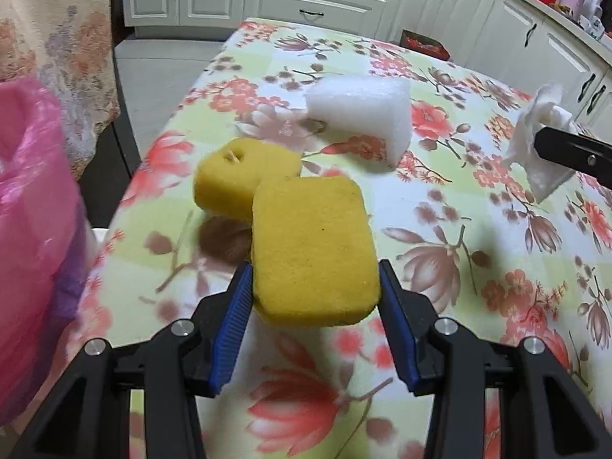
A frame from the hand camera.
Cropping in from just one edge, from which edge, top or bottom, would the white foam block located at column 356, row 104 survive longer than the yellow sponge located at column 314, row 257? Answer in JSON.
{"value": "bottom"}

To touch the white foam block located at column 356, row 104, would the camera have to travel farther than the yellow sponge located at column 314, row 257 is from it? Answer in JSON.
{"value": "yes"}

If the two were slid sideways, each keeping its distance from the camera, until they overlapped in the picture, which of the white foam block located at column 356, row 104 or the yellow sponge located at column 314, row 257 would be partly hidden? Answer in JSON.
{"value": "the white foam block"}

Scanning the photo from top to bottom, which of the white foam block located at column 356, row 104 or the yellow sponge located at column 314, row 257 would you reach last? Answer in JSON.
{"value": "the yellow sponge"}

